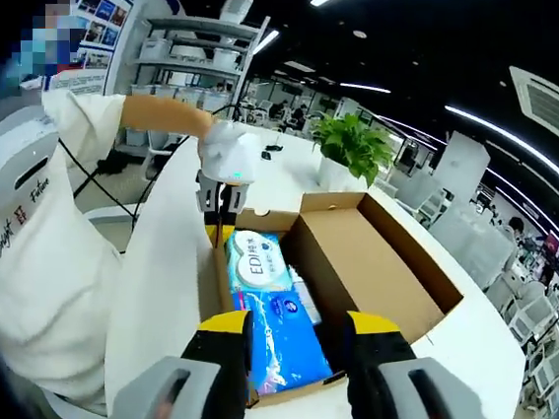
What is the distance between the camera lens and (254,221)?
14.86 inches

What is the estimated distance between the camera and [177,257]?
33.0cm

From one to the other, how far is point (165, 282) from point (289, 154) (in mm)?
1277

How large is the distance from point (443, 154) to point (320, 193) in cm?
554.5

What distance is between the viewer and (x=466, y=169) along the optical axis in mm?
3425

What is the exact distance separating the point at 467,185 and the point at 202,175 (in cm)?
556.3

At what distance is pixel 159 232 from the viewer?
0.366m

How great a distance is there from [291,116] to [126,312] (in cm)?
552.0

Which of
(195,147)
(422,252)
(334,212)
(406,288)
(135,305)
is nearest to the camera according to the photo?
(135,305)

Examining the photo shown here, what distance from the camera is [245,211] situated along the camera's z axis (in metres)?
0.363

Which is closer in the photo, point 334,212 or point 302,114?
point 334,212

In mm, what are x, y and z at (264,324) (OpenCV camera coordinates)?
(-18, 130, 210)

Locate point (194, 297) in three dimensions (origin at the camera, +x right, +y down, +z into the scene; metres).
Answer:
(-0.129, 0.129, 0.274)

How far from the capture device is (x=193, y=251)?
358 millimetres

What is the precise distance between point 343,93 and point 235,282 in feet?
18.637

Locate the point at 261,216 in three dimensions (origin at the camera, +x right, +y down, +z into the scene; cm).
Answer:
(-3.2, 1.2, 37.9)

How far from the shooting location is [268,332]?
7.94 inches

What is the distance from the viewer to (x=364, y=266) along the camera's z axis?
0.974ft

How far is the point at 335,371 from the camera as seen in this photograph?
21.5cm

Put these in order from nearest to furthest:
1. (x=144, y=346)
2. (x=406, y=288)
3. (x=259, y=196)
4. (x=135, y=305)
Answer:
(x=144, y=346) < (x=135, y=305) < (x=406, y=288) < (x=259, y=196)

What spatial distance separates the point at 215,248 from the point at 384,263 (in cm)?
28.9

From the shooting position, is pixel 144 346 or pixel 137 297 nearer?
pixel 144 346

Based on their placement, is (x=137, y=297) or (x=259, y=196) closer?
(x=137, y=297)
